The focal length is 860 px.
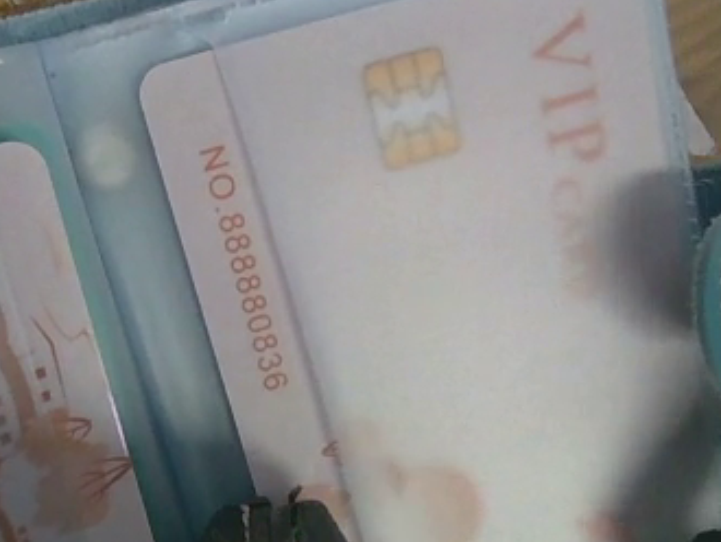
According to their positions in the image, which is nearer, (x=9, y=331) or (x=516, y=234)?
(x=9, y=331)

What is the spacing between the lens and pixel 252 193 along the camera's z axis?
3.27 inches

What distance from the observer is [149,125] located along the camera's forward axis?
7.8cm

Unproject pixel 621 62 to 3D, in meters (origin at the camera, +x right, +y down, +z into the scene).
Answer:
(0.028, -0.023, 0.096)

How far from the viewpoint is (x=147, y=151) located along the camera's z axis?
0.257ft

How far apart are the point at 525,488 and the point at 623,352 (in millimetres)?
19

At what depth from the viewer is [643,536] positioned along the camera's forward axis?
109mm

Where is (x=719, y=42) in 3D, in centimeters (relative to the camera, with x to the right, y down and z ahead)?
(5.3, -3.4, 13.4)

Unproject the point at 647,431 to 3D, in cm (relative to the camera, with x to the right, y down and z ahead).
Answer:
(3.4, 1.9, 10.6)

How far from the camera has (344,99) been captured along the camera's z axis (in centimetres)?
8.6

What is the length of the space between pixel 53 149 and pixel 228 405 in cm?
3.1

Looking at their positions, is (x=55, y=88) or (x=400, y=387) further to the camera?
(x=400, y=387)

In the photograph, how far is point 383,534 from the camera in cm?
9.7

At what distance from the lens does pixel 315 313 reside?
3.47 inches

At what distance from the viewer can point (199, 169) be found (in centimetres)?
8.0

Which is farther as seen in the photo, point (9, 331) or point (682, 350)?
point (682, 350)

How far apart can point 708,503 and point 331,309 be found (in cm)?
5.8

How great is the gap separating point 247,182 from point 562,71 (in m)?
0.037

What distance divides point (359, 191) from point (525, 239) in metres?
0.020

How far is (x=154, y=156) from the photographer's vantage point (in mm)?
79
